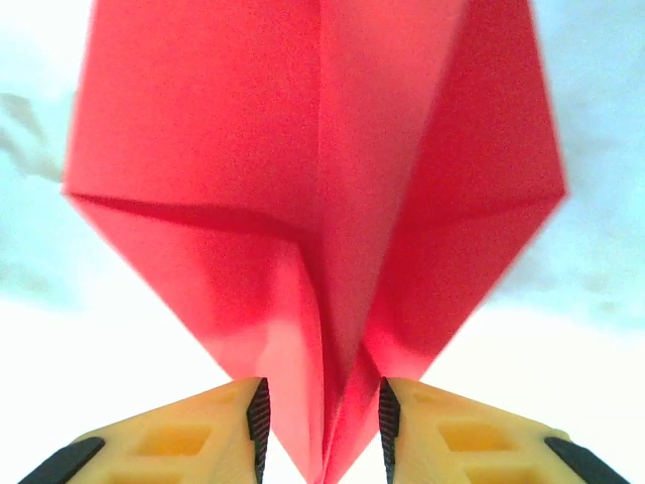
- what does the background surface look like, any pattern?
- It's white with blurry pale blue patches.
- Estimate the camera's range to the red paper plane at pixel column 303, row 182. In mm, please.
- 103 millimeters
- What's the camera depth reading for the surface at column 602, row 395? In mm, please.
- 124 millimeters
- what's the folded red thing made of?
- Paper, by the look of it.
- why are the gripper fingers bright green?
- They aren't green, they're yellow with black tips.
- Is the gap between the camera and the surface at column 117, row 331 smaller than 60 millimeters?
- no
